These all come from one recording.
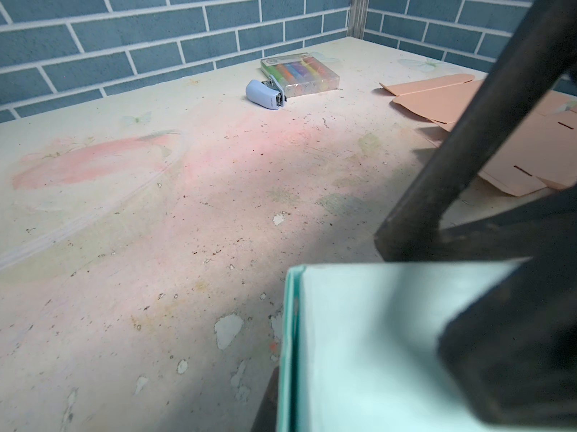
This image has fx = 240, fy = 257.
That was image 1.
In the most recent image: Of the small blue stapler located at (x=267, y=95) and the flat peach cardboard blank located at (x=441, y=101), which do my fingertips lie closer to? The small blue stapler
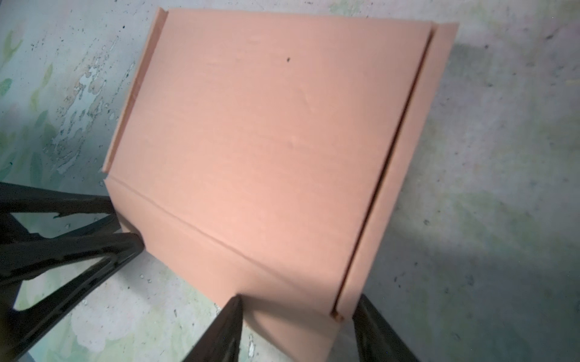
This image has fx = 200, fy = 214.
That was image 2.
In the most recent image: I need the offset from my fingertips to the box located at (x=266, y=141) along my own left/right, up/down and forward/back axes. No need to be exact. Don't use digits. One centimetre to the left, seven centimetres up, two centimetres forward
